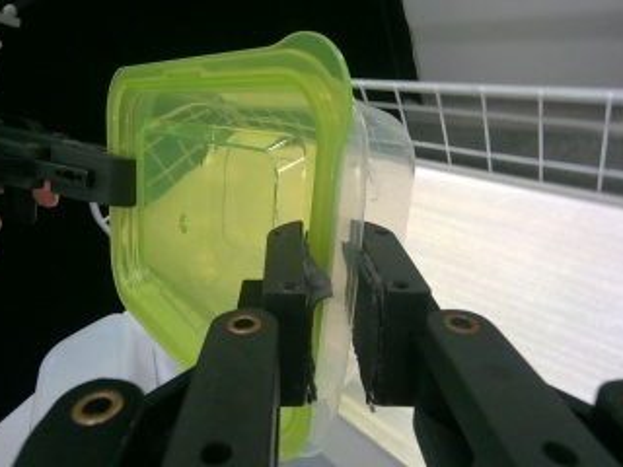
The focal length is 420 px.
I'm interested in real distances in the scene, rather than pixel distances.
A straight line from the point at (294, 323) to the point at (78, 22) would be 118.2 centimeters long.
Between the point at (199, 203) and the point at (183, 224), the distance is 1.7 centimeters.
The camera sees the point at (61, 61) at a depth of 98.8 centimeters.
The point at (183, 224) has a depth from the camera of 20.4 centimeters.
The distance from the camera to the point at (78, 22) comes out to 98.0 centimeters.
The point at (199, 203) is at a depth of 19.5 centimeters.
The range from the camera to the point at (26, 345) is 111.8 centimeters.
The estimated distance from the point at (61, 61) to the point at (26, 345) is 75.8 centimeters.
